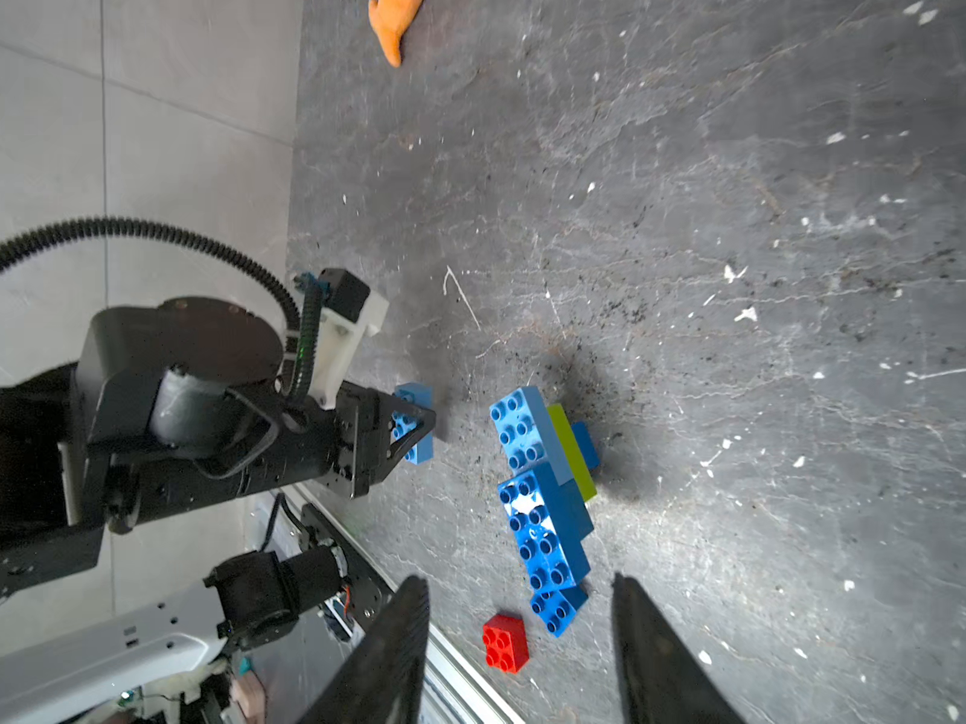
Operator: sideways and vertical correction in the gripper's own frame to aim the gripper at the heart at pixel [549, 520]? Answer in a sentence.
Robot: Aligning the claw with the heart at pixel [549, 520] in the gripper's frame takes 13 millimeters right and 92 millimeters down.
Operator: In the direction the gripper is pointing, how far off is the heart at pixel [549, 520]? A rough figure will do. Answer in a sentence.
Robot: The fingertips would draw level with the heart at pixel [549, 520] after a forward move of 108 millimeters.
